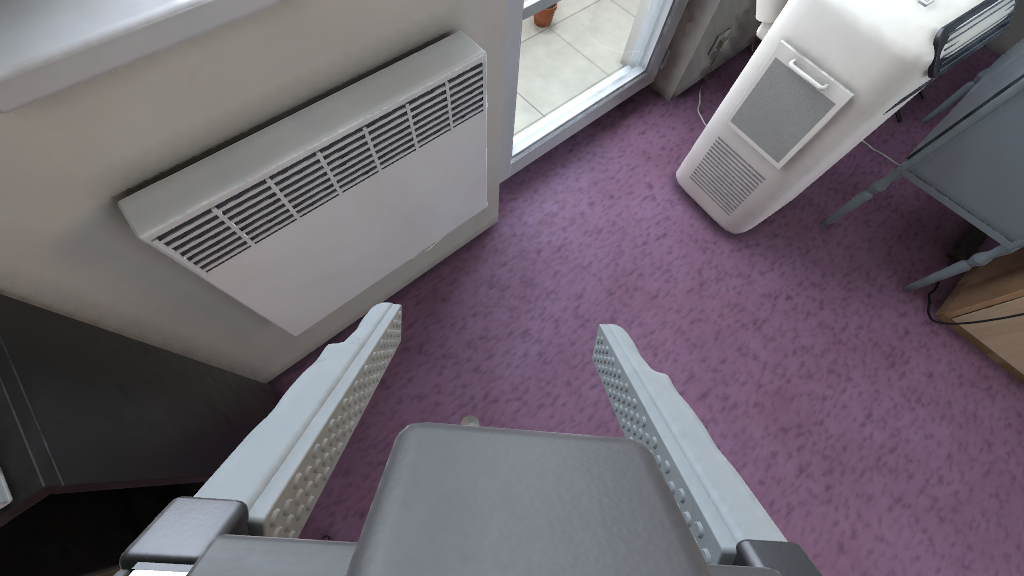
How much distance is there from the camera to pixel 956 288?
1.448 m

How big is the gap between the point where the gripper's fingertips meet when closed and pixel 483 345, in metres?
1.130

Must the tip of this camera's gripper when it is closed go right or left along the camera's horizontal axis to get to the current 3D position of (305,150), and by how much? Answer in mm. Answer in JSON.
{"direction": "left", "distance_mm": 301}

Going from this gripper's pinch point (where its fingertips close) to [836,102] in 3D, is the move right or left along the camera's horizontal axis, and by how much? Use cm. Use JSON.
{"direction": "right", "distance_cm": 78.6}

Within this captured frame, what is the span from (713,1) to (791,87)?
604 millimetres

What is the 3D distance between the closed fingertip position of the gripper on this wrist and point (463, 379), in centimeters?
111.1

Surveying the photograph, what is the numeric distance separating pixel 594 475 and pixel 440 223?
1.002 m

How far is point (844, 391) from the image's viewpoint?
128.7 centimetres

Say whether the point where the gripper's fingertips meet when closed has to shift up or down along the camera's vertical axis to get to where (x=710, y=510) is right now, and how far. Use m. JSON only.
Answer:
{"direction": "down", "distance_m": 0.027}

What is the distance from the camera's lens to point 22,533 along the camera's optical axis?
1.872ft

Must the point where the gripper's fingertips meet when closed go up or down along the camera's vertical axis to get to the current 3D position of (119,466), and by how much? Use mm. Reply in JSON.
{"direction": "down", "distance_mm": 207}

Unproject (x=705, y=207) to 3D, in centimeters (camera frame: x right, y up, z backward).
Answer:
(71.7, 29.8, -148.3)

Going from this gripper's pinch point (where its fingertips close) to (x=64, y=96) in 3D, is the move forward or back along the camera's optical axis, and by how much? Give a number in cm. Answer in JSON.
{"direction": "forward", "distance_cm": 27.8}

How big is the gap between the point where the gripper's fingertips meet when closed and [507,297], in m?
1.184

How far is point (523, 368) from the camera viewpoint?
4.134 feet

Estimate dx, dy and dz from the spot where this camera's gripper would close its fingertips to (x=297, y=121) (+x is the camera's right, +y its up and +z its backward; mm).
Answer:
(-321, 272, -442)

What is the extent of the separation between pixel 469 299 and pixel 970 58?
9.090 ft

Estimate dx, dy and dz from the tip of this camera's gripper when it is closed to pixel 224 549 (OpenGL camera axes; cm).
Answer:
(-3.3, -1.6, 11.5)

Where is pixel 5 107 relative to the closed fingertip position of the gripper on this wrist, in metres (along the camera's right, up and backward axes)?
(-0.489, 0.194, -0.222)

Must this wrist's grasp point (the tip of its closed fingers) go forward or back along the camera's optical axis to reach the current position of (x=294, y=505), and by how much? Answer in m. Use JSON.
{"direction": "back", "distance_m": 0.088}
